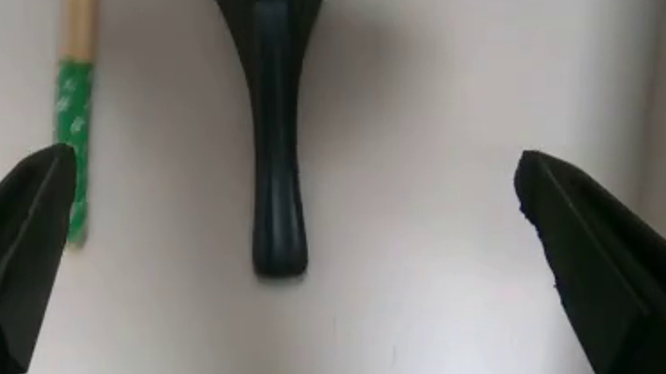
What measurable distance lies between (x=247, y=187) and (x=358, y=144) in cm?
4.8

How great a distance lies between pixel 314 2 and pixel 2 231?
0.510 ft

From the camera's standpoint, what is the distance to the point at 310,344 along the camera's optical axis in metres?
0.242

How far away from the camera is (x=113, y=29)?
220 millimetres

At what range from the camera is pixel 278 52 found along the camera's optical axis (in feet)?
0.693

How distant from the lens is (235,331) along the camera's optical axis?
239 millimetres

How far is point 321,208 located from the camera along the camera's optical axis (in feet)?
0.777

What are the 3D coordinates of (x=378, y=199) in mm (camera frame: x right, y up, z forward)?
(18, -5, 242)

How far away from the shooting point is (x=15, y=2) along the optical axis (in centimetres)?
21.6

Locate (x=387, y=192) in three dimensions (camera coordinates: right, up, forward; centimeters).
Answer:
(2.1, -0.2, 24.2)

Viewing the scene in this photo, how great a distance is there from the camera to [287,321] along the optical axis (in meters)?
0.241

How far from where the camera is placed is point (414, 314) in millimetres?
246

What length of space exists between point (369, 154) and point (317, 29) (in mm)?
54

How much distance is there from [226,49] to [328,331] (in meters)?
0.122

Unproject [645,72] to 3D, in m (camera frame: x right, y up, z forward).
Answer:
(0.123, 0.046, 0.248)

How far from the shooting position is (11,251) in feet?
0.277

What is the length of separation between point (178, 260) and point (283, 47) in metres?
0.096

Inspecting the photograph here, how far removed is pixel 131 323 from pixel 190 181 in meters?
0.064
